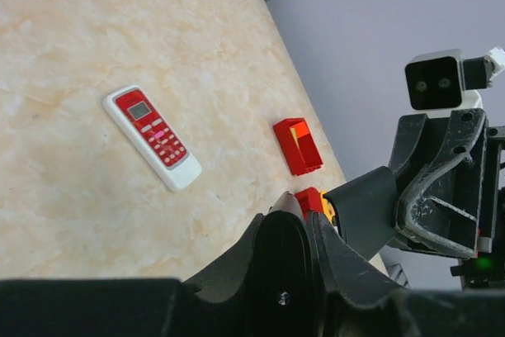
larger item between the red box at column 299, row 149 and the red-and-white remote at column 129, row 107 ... red-and-white remote
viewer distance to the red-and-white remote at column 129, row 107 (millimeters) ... 407
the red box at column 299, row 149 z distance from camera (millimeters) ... 679
